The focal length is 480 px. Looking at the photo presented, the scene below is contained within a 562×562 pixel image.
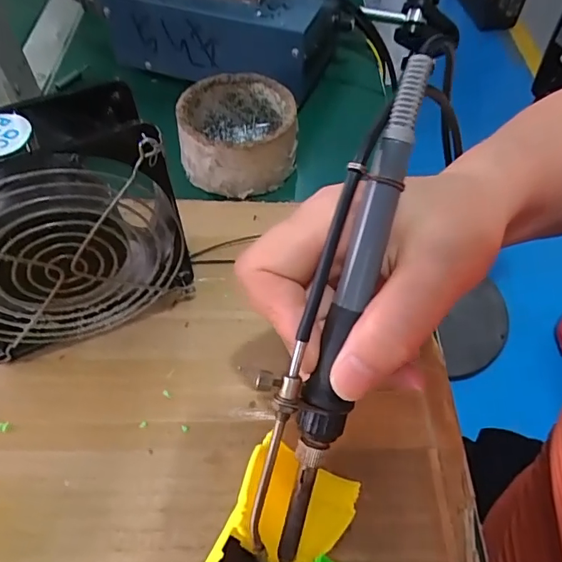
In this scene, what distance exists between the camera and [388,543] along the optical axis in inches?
8.71

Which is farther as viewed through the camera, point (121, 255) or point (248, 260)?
point (121, 255)

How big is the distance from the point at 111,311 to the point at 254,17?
258mm

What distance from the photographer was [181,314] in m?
0.289

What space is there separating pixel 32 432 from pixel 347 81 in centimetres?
38.1

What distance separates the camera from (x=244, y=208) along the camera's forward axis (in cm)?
34.1

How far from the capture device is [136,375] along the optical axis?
26.6 centimetres

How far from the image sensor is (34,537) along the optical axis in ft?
0.724

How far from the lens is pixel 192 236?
32.2 cm

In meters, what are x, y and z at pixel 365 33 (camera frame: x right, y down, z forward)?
(0.079, -0.232, 0.451)

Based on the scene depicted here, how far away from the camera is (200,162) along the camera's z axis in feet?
1.098

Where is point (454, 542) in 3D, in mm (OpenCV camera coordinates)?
(81, 122, 223)

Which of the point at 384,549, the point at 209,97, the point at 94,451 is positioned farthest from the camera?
the point at 209,97

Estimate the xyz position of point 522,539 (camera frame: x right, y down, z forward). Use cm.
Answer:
(14.5, 15.5, 28.8)

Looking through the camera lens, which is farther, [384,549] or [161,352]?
[161,352]

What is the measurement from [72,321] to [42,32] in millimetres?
408

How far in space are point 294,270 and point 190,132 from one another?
0.592ft

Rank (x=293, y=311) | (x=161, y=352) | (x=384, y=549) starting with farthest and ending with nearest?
(x=161, y=352), (x=384, y=549), (x=293, y=311)

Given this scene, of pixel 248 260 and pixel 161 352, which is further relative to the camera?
pixel 161 352

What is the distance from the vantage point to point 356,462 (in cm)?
24.0

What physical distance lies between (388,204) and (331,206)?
2.3 cm

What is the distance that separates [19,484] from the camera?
232 millimetres

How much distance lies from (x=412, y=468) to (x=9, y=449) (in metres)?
0.202
